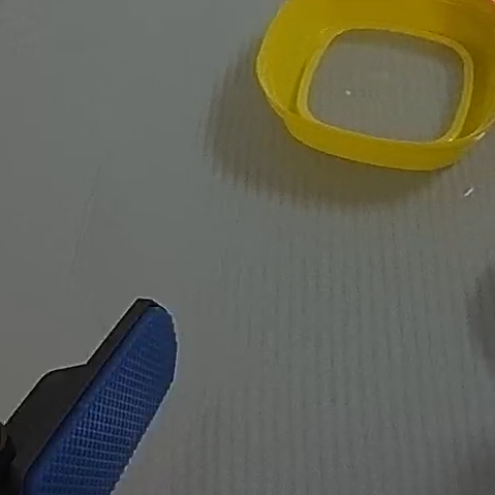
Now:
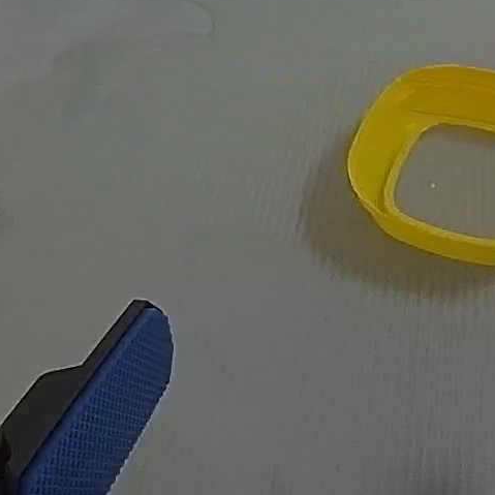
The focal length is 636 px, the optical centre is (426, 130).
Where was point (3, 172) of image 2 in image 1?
out of view
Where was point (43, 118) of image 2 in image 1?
out of view
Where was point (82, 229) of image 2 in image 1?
out of view
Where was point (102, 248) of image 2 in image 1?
out of view
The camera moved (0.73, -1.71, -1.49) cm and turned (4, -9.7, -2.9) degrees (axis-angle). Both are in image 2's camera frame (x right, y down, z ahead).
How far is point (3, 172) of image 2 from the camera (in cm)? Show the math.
In image 1: out of view, so can't triangulate
Depth ~ 21.5 cm
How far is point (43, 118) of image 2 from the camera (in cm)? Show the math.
In image 1: out of view, so can't triangulate
Depth ~ 23.7 cm
